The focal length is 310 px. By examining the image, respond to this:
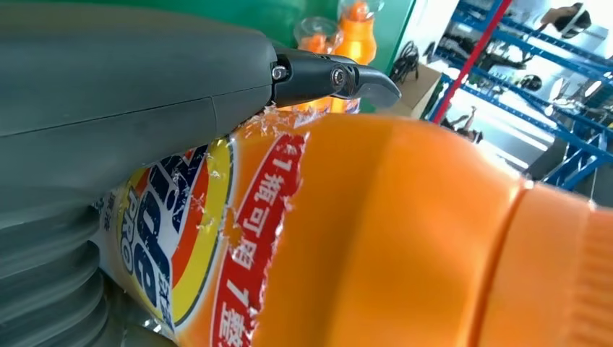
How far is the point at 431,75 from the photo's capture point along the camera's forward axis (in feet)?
2.90

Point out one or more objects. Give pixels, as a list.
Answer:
- bottle [405,231]
